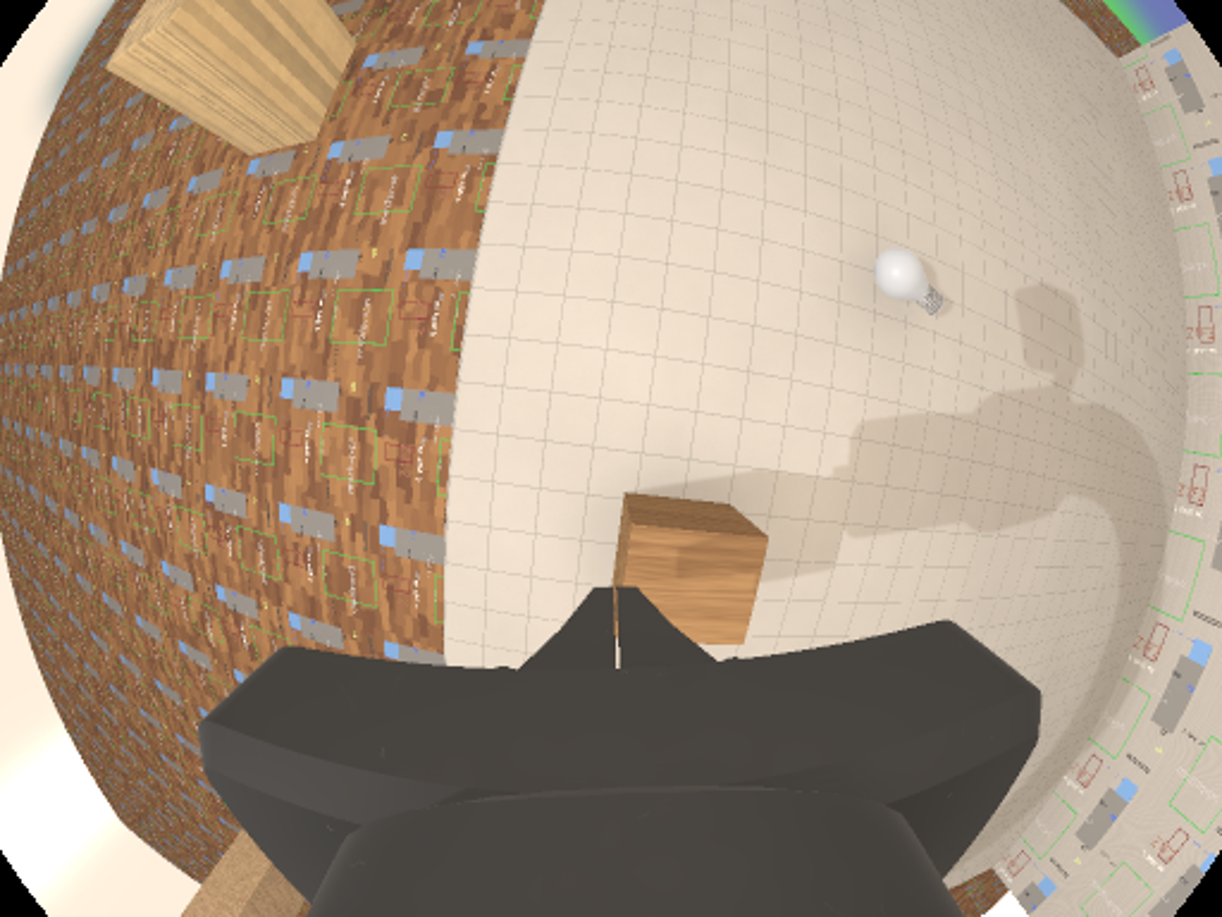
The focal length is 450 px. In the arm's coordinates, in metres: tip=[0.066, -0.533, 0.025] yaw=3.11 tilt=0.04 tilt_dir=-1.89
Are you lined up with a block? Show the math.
Block: at (690, 564)
Spot straight below the gripper: (610, 530)
Error right in the image ≈ 0.026 m
Error up in the image ≈ 0.002 m
Image right, in the arm's axes = (cos(yaw), sin(yaw)) = (cos(3.11), sin(3.11)) = (-1.000, 0.032)
Image up, in the arm's axes = (-sin(yaw), cos(yaw)) = (-0.032, -1.000)
Move = error right * image right + error up * image up = 0.026 * (-1.000, 0.032) + 0.002 * (-0.032, -1.000) = (-0.026, -0.001) m
New position = tip + move = (0.066, -0.533) + (-0.026, -0.001) = (0.040, -0.534) m
Distance to move = sqrt((-0.026)^2 + (-0.001)^2) = 0.026 m
Lined up (within 0.02 m)? 0.026 >= 0.02, so no
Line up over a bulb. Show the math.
Bulb: at (905, 280)
Spot straight below the gripper: (610, 530)
Error right in the image ≈ 0.135 m
Error up in the image ≈ 0.108 m
Image right, in the arm's axes = (cos(yaw), sin(yaw)) = (cos(3.11), sin(3.11)) = (-1.000, 0.032)
Image up, in the arm's axes = (-sin(yaw), cos(yaw)) = (-0.032, -1.000)
Move = error right * image right + error up * image up = 0.135 * (-1.000, 0.032) + 0.108 * (-0.032, -1.000) = (-0.138, -0.104) m
New position = tip + move = (0.066, -0.533) + (-0.138, -0.104) = (-0.072, -0.637) m
Distance to move = sqrt((-0.138)^2 + (-0.104)^2) = 0.173 m
Lined up already (within 0.02 m)? 0.173 >= 0.02, so no
